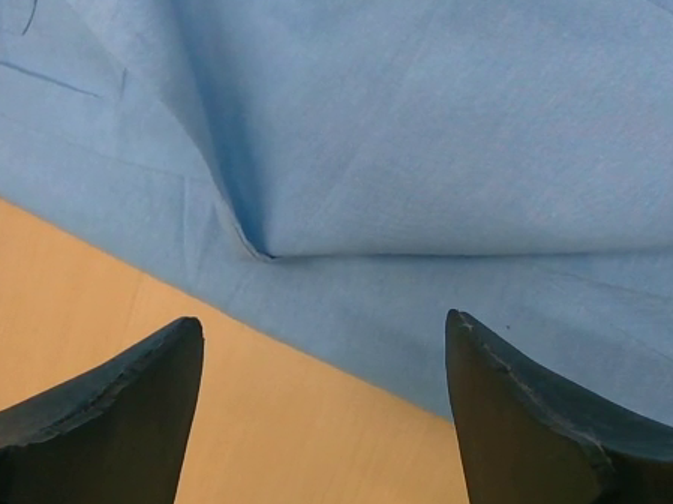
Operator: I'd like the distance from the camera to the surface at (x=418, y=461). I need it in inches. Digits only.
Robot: 9.4
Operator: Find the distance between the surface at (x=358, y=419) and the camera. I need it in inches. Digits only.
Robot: 9.6
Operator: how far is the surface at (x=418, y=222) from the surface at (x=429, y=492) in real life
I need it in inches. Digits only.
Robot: 4.4
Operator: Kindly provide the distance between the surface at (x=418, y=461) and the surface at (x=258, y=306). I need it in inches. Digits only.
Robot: 3.6
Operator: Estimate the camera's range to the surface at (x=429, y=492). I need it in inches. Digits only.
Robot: 9.4
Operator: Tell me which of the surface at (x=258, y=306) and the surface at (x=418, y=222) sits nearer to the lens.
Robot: surface at (x=418, y=222)
